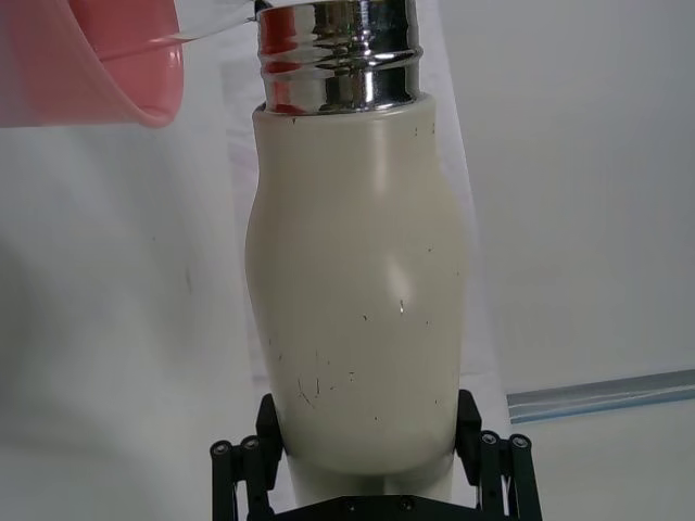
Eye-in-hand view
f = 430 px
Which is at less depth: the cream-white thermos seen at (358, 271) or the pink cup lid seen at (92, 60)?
The pink cup lid.

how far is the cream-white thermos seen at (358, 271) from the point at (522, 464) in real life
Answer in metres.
0.089 metres.

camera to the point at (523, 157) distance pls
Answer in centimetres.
68.6 centimetres.

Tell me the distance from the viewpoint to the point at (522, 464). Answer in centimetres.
14.2 centimetres.

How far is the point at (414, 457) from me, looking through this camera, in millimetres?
145 millimetres.

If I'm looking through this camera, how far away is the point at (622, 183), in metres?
0.695 metres.

